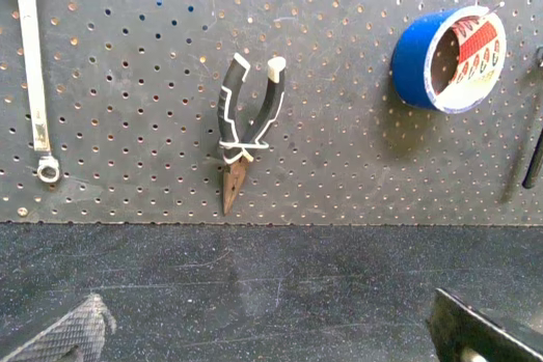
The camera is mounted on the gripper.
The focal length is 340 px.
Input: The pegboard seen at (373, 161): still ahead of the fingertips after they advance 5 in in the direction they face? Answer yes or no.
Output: Yes.
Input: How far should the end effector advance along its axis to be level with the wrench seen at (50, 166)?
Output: Depth-wise, along the approach, the wrench seen at (50, 166) lies in front of the fingers by 7.7 in.
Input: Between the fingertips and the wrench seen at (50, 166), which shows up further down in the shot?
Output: The fingertips are further down in the shot.
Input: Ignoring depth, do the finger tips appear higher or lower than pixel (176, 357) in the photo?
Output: In the photo, the finger tips appear higher than pixel (176, 357).
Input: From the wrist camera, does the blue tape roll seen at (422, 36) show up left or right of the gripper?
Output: In this image, the blue tape roll seen at (422, 36) sits on the gripper's right.
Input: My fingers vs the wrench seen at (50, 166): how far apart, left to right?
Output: The lateral move that lines the hand up with the wrench seen at (50, 166) is 7.9 in to the left.
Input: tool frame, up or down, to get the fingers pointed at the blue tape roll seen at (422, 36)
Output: To aim directly at the blue tape roll seen at (422, 36), the end effector must shift, in its own frame, up.
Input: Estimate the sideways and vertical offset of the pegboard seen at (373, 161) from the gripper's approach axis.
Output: To center the pegboard seen at (373, 161) on the tool axis, the gripper moves 4.4 in to the right and 2.8 in down.
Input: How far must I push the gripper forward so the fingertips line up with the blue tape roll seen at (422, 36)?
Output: Ignoring sideways offset, the blue tape roll seen at (422, 36) is ahead of the fingertips along the tool axis by 10.9 in.
